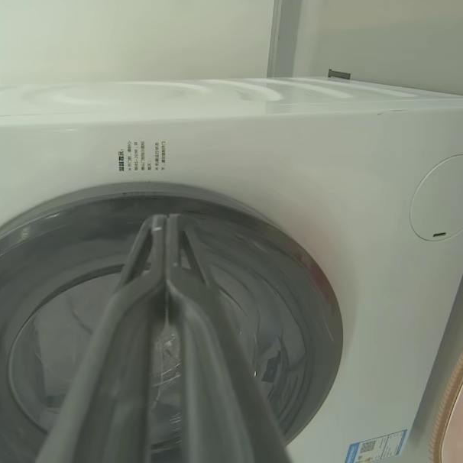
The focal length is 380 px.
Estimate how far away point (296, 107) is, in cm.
42.7
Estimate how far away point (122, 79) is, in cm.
94.1
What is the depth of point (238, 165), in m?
0.403
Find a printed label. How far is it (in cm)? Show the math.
Pixel: (142, 154)
Edge pixels: (118, 155), (166, 155)
Size in the image = 166 − 118 = 48 px
Physical size ≈ 4.9 cm
Depth = focal length × physical size ÷ size in the image = 380 × 4.9 ÷ 48 = 38.8 cm
